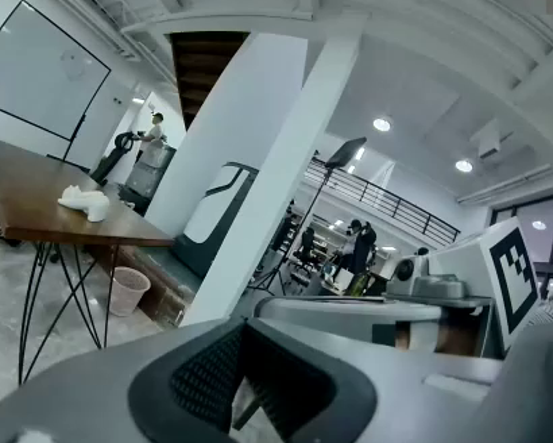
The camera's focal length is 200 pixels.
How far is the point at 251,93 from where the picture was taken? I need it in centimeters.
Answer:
201.4
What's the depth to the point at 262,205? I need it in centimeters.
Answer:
116.6
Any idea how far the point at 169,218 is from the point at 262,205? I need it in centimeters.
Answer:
104.3
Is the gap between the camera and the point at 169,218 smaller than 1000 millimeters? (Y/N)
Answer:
N
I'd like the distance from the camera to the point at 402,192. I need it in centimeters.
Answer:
661.9
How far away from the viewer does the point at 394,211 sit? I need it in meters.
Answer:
6.544
